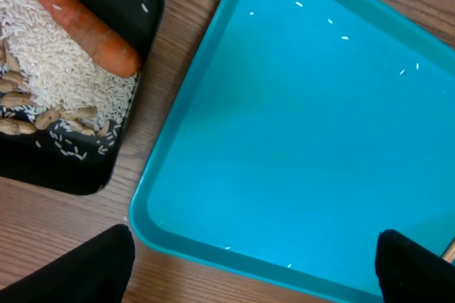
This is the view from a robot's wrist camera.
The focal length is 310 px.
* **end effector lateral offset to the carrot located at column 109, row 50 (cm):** left 11
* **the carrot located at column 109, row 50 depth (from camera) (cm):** 23
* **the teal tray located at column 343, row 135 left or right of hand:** right
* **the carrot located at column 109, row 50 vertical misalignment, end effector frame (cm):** up 3
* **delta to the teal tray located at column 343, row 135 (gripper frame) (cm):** right 9, down 7, forward 21
